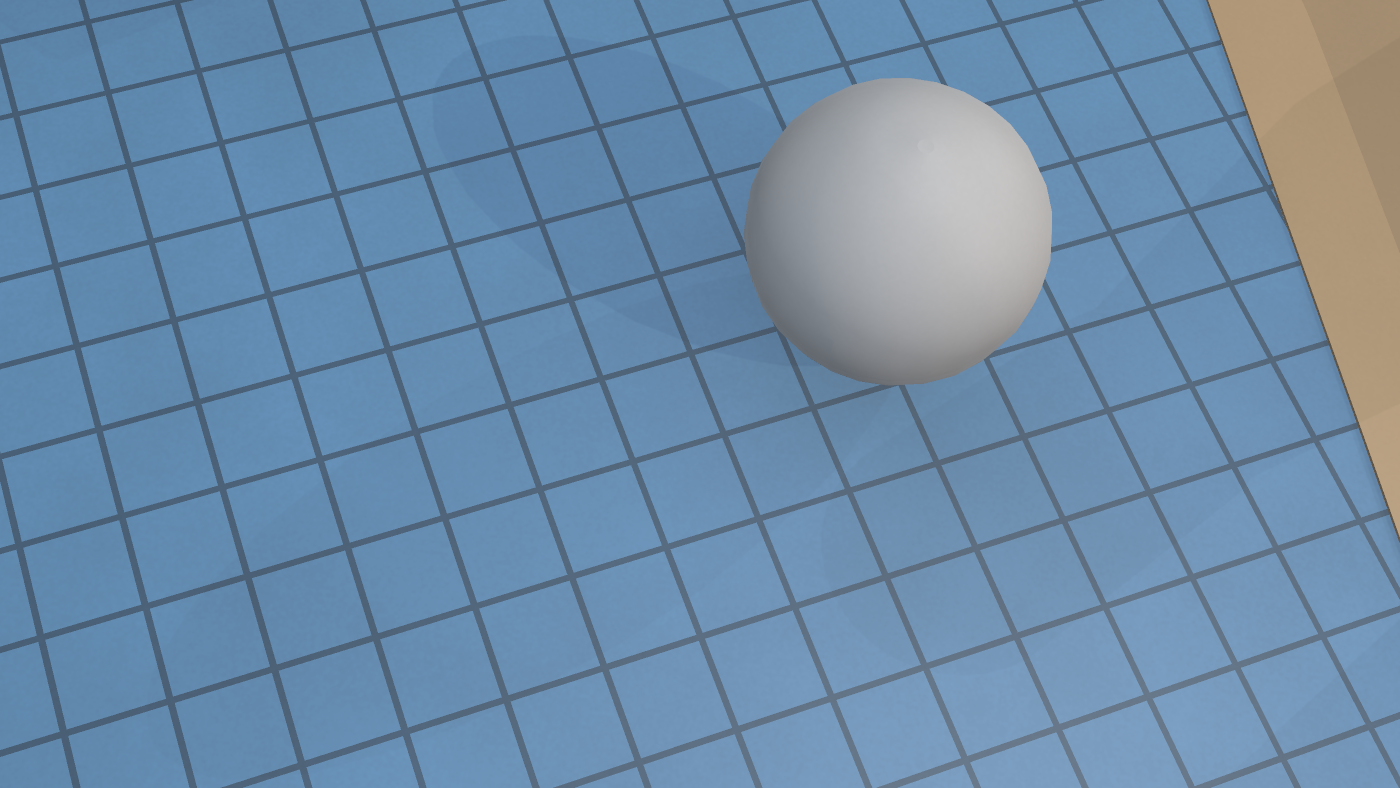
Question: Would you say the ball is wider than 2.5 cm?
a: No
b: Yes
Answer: b

